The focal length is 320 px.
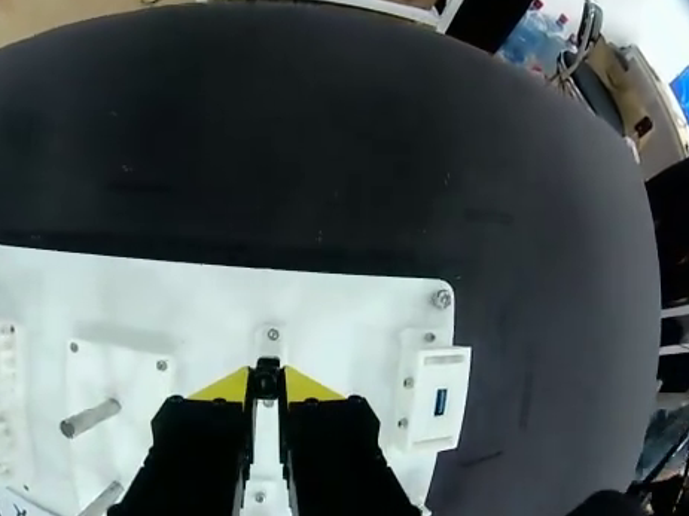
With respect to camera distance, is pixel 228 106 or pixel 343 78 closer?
pixel 228 106

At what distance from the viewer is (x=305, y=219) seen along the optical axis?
15.7 cm

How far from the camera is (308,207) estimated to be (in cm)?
15.9

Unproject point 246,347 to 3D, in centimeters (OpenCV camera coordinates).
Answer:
(-4.4, 4.1, 13.5)

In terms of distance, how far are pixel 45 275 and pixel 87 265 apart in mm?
32

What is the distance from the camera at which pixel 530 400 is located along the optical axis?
0.171 metres

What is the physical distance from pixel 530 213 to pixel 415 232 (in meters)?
0.102

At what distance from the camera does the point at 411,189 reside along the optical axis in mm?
176

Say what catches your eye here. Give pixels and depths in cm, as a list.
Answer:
- socket block (435, 408): 12.8 cm

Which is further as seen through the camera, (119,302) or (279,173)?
(279,173)

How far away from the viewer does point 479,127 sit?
203 mm

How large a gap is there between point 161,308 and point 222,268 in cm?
3.6

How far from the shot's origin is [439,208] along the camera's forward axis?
0.178 m

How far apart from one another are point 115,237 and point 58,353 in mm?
73

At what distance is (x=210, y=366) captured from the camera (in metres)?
0.130

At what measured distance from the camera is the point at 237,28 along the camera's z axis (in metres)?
0.175

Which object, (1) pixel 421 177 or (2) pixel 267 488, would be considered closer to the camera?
(2) pixel 267 488

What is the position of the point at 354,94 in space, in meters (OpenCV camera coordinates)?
(0.011, -0.103, 0.182)
